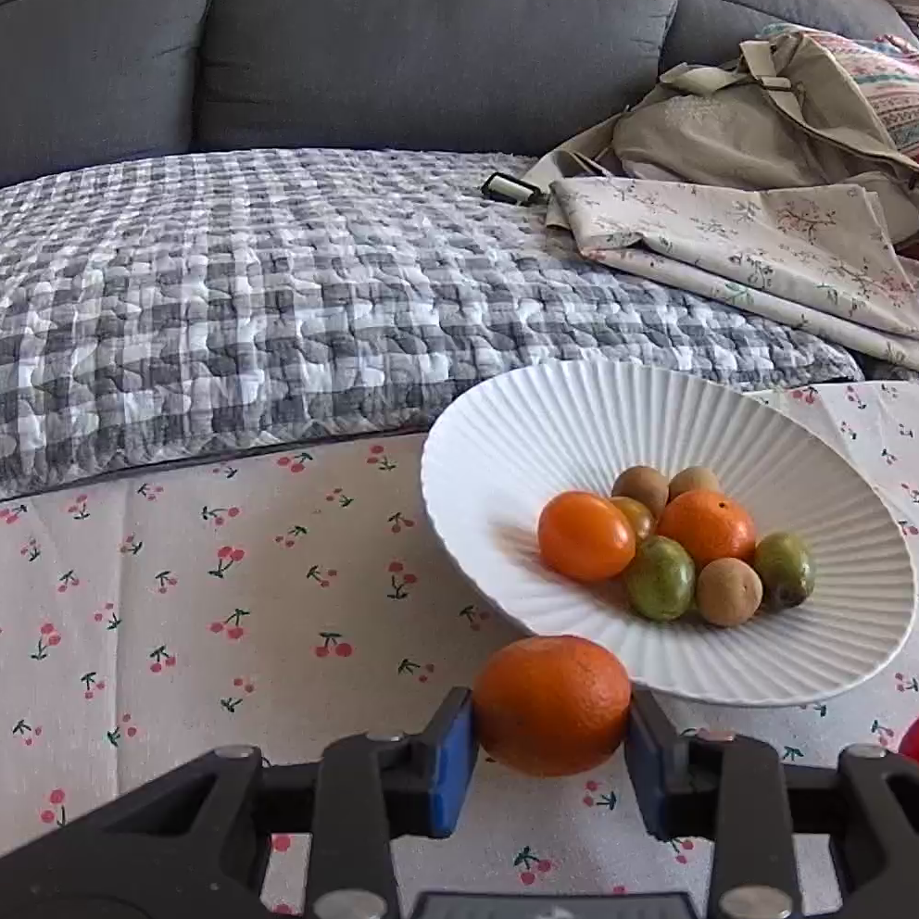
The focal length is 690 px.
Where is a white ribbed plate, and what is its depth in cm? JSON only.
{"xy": [840, 652], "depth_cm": 24.0}
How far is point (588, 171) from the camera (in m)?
0.652
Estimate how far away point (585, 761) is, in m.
0.139
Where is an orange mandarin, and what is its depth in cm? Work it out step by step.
Position in the image: (553, 703)
Edge pixels: (552, 636), (552, 777)
Size in pixels = 777 - 636 = 141 px
Physical size ≈ 3.1 cm
Depth = focal length × physical size / size in pixels = 690 × 3.1 / 141 = 15.2 cm
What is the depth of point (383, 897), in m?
0.061
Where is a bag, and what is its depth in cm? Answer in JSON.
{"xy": [732, 132], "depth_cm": 64.0}
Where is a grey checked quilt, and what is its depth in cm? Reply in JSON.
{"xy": [238, 309], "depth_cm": 32.5}
